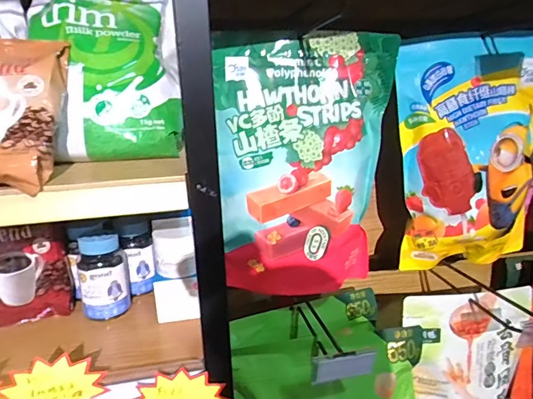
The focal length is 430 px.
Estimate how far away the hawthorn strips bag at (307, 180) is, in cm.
62.3
